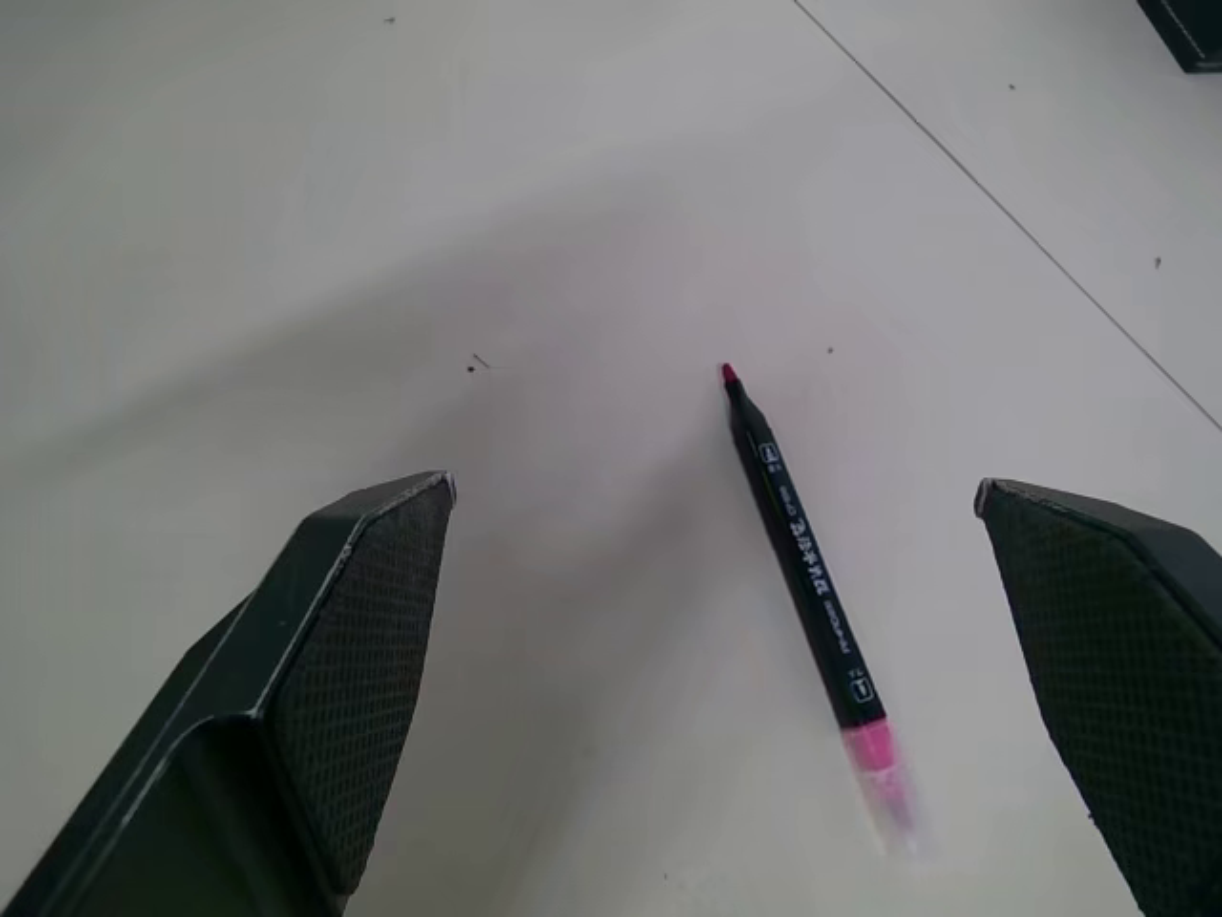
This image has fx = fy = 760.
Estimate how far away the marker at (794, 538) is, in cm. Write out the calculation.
Physical span ≈ 14.0 cm
Endpoints: (732, 369), (909, 848)
Span in pixels = sqrt((909 - 732)^2 + (848 - 369)^2) = 511 px
Depth = focal length * physical span / span in pixels = 760 * 14.0 / 511 = 20.8 cm
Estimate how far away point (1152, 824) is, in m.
0.068
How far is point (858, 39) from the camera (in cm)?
32.6
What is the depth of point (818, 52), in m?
0.315
